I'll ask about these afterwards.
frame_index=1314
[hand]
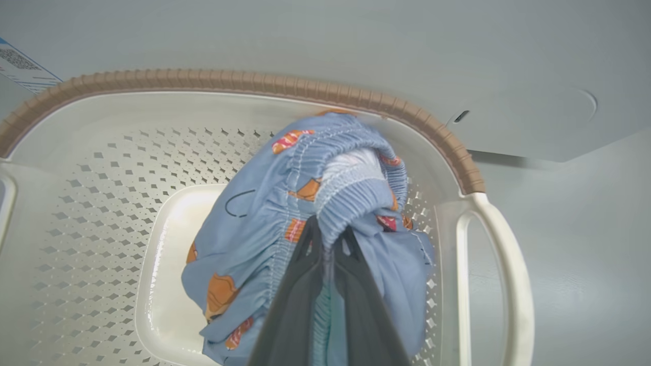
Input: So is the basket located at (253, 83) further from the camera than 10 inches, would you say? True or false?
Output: false
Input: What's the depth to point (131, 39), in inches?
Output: approx. 6.5 inches
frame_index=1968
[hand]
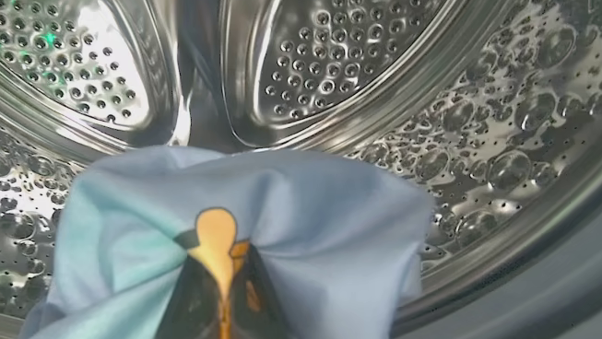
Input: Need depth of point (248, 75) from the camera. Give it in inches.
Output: approx. 14.7 inches
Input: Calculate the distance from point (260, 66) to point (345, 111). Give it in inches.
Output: approx. 3.1 inches
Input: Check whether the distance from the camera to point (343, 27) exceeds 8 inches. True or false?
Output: true
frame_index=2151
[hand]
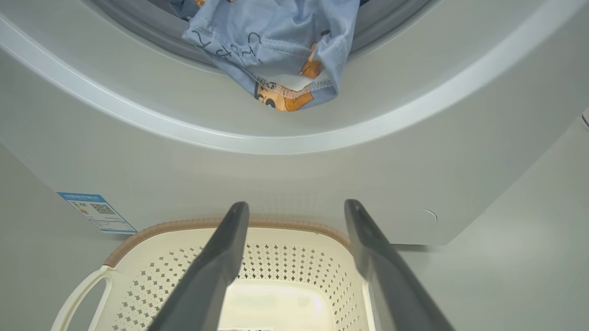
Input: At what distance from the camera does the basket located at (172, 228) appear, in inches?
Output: approx. 10.9 inches
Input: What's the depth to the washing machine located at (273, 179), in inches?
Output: approx. 10.8 inches
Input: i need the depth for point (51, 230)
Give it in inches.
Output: approx. 16.3 inches
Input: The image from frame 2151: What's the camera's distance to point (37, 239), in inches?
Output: approx. 15.9 inches
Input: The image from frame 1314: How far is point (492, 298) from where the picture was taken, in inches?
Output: approx. 10.1 inches
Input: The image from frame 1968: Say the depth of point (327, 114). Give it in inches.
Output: approx. 15.5 inches
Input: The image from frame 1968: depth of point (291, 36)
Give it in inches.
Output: approx. 14.3 inches
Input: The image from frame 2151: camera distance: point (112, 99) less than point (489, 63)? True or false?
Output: false
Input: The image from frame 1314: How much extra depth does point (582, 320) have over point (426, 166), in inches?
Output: approx. 3.6 inches
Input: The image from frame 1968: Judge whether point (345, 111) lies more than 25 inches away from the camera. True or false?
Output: false
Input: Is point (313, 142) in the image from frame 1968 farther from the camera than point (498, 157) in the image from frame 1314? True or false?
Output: true
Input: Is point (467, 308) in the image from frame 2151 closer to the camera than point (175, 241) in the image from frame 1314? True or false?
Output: false
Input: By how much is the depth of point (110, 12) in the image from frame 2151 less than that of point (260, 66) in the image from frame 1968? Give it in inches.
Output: 7.5 inches
